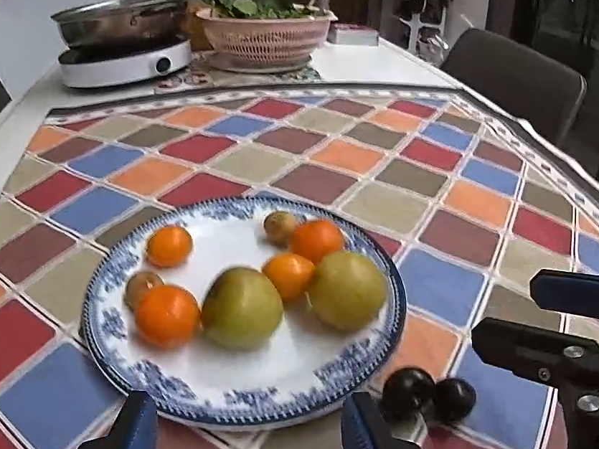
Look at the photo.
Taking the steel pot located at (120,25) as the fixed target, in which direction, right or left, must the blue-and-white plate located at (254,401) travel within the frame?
left
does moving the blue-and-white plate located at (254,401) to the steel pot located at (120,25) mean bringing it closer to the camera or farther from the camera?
farther
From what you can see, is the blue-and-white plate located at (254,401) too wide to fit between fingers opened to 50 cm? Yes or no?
no
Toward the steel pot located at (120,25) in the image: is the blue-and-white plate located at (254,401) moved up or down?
up
